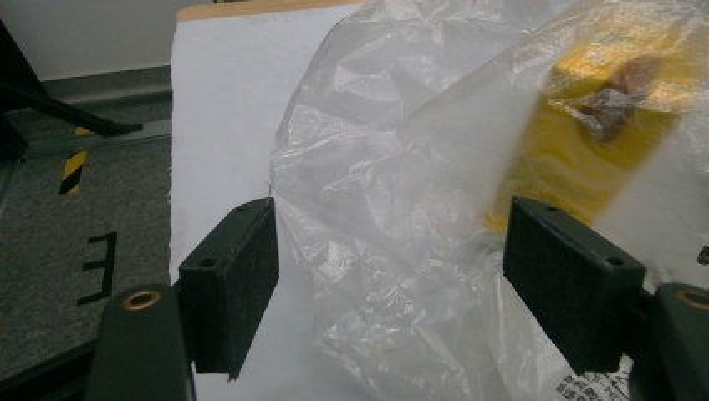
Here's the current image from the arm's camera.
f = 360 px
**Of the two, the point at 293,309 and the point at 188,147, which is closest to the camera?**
The point at 293,309

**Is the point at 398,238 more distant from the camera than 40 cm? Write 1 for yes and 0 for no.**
0

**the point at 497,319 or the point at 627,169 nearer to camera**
The point at 627,169

